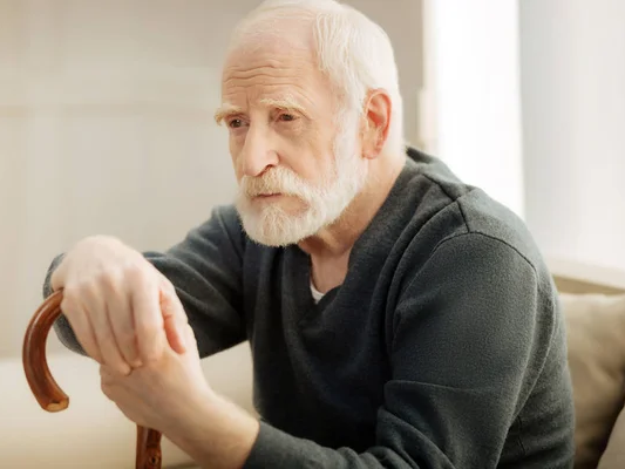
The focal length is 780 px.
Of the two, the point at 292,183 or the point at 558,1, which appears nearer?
the point at 292,183

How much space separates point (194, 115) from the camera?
241 cm

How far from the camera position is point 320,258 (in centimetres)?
131

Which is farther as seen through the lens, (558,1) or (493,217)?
(558,1)

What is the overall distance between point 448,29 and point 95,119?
115 centimetres

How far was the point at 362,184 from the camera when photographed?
4.06 ft

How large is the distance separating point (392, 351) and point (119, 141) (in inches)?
59.6

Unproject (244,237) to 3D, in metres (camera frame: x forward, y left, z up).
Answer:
(1.45, 0.13, -0.01)

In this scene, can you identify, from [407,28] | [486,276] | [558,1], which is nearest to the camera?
[486,276]

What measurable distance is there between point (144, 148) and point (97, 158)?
0.14m

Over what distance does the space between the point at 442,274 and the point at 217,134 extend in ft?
5.07

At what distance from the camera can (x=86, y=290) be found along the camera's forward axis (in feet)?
2.44

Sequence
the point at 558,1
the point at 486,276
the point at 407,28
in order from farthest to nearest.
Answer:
1. the point at 407,28
2. the point at 558,1
3. the point at 486,276

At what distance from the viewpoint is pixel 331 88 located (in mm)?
1172

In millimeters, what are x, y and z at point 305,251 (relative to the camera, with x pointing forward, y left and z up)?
(1329, 12, -29)

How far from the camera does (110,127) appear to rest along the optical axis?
2.34 metres

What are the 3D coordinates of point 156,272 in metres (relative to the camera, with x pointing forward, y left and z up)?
(0.78, 0.16, -0.04)

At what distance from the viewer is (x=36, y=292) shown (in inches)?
92.3

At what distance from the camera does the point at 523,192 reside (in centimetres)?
228

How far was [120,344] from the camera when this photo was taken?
2.39 ft

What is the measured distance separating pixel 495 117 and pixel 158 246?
1.10 metres

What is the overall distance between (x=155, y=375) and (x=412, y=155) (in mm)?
781

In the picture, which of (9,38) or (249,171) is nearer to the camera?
(249,171)
